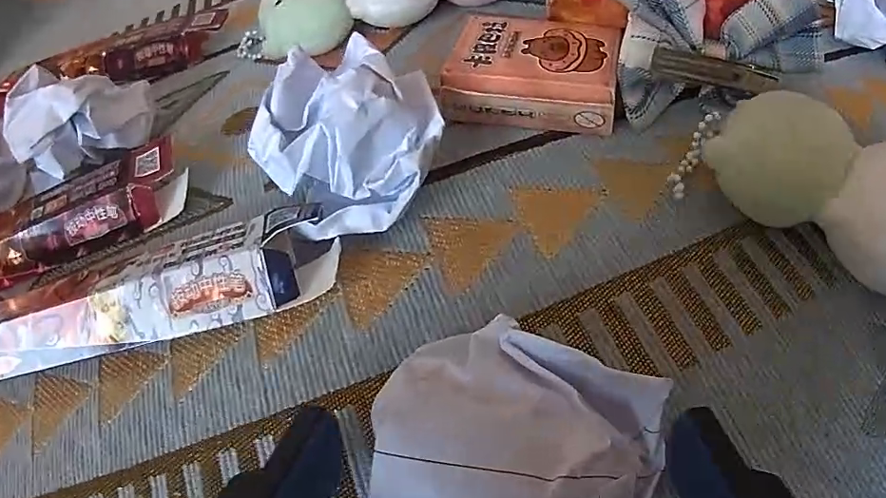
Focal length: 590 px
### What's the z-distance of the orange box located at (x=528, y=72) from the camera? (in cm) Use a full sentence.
Along the camera's viewing axis, the orange box located at (x=528, y=72) is 17.4 cm out.

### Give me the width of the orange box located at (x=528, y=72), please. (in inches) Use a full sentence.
Measured across, the orange box located at (x=528, y=72) comes to 2.2 in.

